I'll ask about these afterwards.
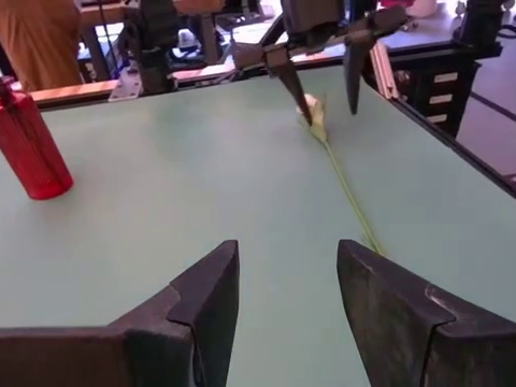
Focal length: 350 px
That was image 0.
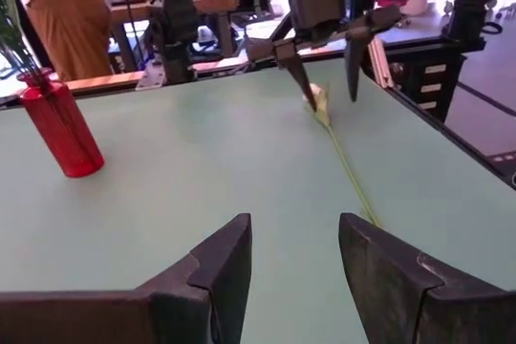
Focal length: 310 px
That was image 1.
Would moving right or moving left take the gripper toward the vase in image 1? Left.
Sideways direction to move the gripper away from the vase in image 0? Right.
